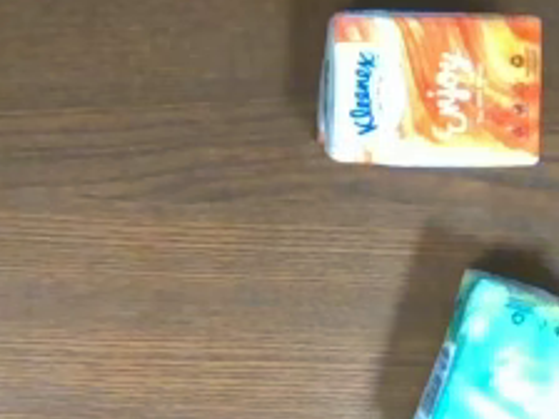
how far apart the spot at pixel 350,370 and the spot at pixel 313,61
In centimetres, please.
Straight-line distance, the spot at pixel 350,370 to the spot at pixel 313,61: 12.1 cm.
Camera distance of the spot at pixel 195,405 (centimetres)?
The spot at pixel 195,405 appears at a camera distance of 32.4 cm.
Estimate the distance from the camera to the spot at pixel 230,230. In centimetres, please.
The spot at pixel 230,230 sits 31.8 cm from the camera.
what is distance of the spot at pixel 313,61 to the camera
In centimetres, please.
Looking through the camera, the spot at pixel 313,61 is about 31.4 cm away.
What distance separates the spot at pixel 395,135 from the camera (centimetres)?
In camera coordinates, the spot at pixel 395,135 has a depth of 29.3 cm.
